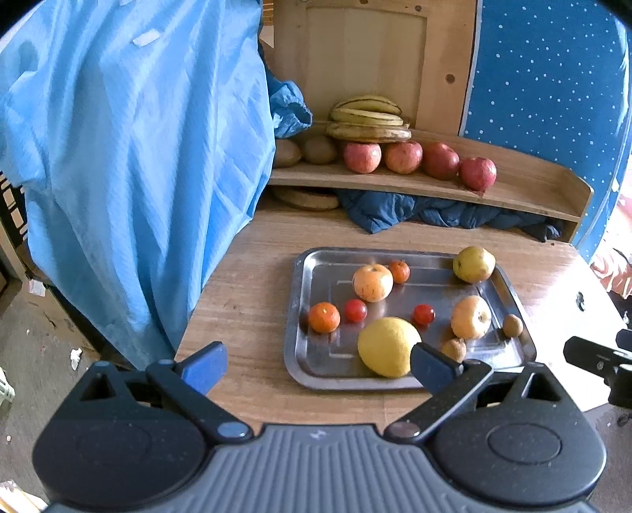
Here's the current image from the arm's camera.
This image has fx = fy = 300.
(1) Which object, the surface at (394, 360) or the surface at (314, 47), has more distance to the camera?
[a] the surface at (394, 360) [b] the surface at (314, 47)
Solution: [b] the surface at (314, 47)
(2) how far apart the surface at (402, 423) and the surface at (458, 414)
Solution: 18 mm
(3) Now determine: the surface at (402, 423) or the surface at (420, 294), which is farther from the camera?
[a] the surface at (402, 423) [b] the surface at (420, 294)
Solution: [b] the surface at (420, 294)
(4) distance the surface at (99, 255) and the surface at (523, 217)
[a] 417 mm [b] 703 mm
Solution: [b] 703 mm
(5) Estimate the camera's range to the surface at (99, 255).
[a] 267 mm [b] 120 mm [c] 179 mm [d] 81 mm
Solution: [a] 267 mm
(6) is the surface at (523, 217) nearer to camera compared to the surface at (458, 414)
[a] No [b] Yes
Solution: [a] No
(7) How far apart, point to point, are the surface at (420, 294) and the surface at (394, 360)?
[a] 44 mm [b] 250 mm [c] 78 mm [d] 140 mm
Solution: [d] 140 mm
